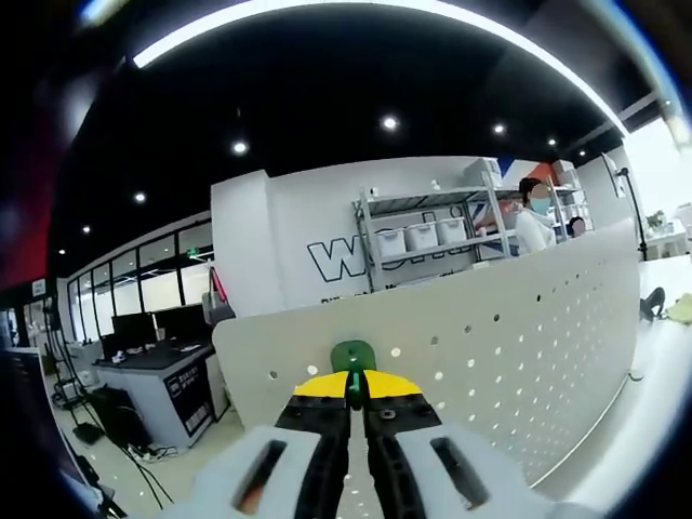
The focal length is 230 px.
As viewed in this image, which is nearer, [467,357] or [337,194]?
[467,357]

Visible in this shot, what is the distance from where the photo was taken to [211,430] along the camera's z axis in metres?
1.36

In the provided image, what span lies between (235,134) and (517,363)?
9.901ft

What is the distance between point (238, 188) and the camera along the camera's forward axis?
2298mm

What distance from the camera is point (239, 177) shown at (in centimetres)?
231.3

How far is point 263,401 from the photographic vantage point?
0.12m

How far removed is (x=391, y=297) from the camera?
13.2 centimetres

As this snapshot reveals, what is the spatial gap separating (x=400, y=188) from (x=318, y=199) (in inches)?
40.69

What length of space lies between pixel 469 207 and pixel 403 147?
1217mm

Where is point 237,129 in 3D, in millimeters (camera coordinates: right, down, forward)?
(-1346, -1590, 2091)

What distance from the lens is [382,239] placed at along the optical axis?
2068mm

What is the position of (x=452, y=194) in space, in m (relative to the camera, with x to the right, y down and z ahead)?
(1.108, -0.779, 2.266)

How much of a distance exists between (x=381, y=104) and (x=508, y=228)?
232.0cm

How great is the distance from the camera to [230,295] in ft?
7.14

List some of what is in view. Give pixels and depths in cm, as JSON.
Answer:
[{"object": "green hook", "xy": [351, 355], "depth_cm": 11.7}]

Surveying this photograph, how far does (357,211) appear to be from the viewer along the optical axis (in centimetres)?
256.4

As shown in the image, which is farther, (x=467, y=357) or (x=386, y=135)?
(x=386, y=135)

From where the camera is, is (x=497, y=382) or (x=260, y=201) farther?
(x=260, y=201)
